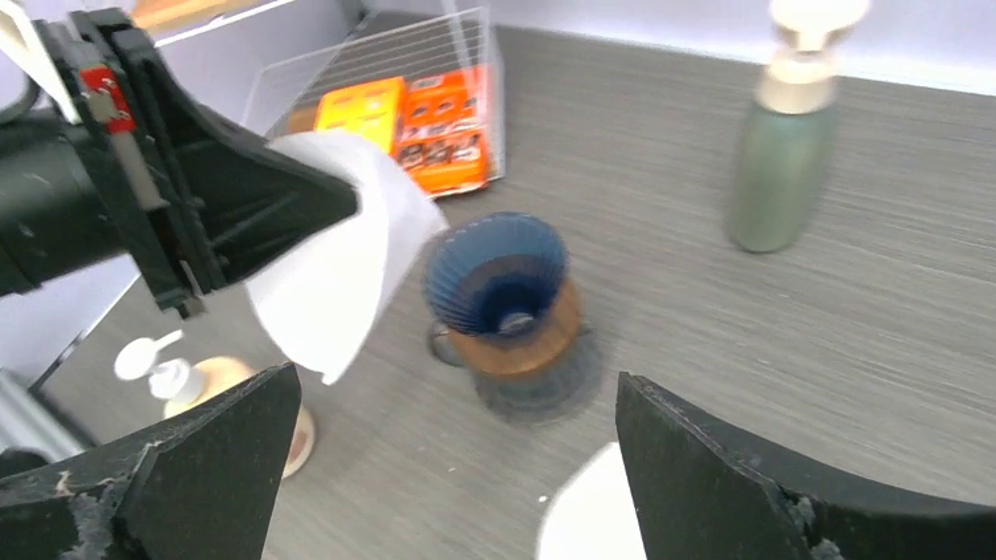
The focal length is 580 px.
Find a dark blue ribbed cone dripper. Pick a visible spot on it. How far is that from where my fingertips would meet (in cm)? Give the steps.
Where the fingertips would meet: pixel (452, 385), depth ≈ 14.9 cm
Dark blue ribbed cone dripper: pixel (498, 259), depth ≈ 41.4 cm
Ahead = object depth − fingertip depth = 41.4 − 14.9 = 26.5 cm
Right of the fingertips ≈ 2.7 cm
Down from the fingertips ≈ -6.1 cm
Straight-line distance = √(ahead² + right² + down²) = √(26.5² + 2.7² + (-6.1)²) = 27.3 cm
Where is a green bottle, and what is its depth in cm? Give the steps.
Pixel: (787, 136)
Edge pixels: (750, 111), (835, 133)
Size in pixels = √((835 − 750)² + (133 − 111)²) = 88 px
Physical size ≈ 5.9 cm
Distance from the camera = focal length × physical size / size in pixels = 580 × 5.9 / 88 = 38.9 cm
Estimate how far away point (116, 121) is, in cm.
17.8
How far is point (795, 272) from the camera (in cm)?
48.2
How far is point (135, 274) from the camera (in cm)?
73.0
